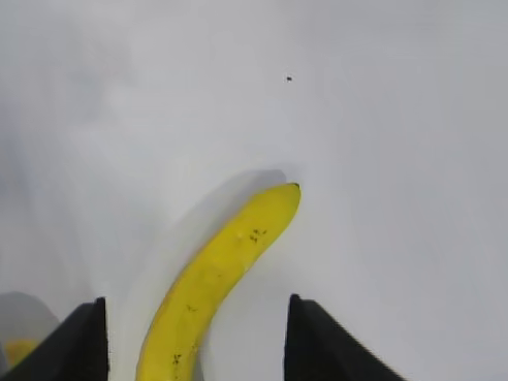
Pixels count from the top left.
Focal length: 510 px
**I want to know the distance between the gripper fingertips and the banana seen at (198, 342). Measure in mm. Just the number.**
206

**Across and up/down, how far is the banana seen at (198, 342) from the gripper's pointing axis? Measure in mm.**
right 5, down 126

